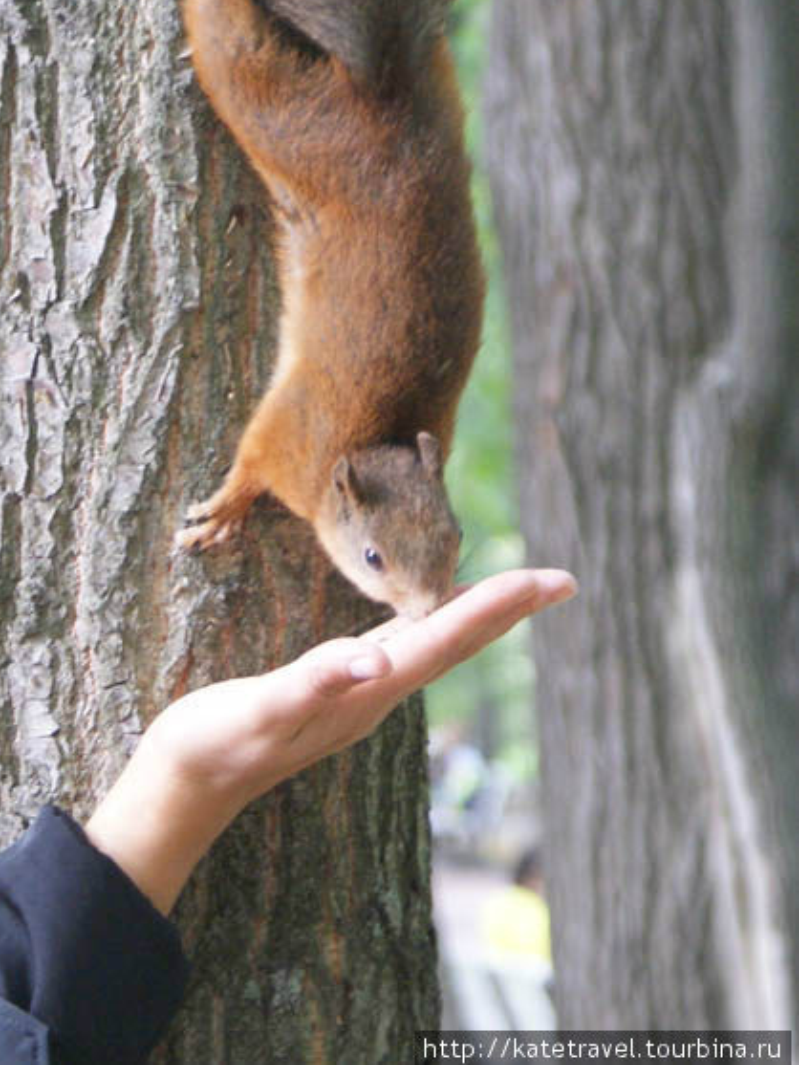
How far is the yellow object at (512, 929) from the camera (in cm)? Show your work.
Endpoints: (516, 886), (516, 958)
Physical span ~ 6.6 cm
Apparent span = 958 - 886 = 72 px
Focal length ~ 10790 px
Distance from the camera = focal length * physical span / apparent span = 10790 * 6.6 / 72 = 989.1 cm
